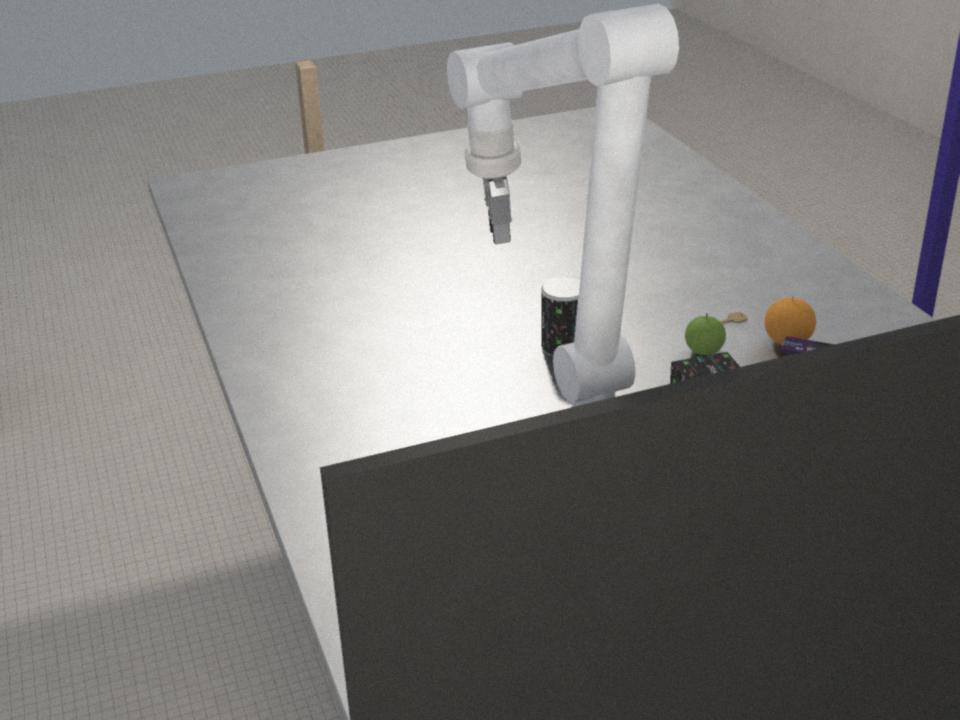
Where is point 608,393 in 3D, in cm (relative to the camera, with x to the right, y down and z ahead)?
(16.9, 4.4, 161.8)

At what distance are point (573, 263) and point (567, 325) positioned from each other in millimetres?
338

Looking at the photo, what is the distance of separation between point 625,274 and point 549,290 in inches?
15.81

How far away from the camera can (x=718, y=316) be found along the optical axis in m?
2.045

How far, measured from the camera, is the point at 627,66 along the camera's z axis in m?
1.312

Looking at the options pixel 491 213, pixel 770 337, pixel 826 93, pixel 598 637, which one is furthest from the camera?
pixel 826 93

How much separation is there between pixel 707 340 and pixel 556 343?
234 mm

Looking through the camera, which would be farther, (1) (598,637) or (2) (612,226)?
(2) (612,226)

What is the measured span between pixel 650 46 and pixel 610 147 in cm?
12.8

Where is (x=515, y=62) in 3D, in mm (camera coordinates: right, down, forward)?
(44, -369, 1525)

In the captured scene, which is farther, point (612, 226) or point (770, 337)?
point (770, 337)

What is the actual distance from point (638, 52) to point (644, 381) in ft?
2.239

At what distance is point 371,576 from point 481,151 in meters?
0.779

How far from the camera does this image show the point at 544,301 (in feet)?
6.263

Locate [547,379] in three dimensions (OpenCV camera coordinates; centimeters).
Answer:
(10.4, 3.0, 189.4)

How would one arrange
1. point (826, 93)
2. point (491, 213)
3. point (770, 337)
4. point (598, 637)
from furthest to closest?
point (826, 93) → point (770, 337) → point (491, 213) → point (598, 637)

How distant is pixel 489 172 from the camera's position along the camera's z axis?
172.0cm

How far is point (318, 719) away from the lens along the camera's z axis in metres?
2.441

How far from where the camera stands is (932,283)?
3.460 m

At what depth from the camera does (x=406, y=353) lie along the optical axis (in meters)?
1.972

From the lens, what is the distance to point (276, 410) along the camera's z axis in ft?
6.043

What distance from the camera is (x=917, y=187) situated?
4541 millimetres

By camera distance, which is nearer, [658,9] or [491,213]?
[658,9]
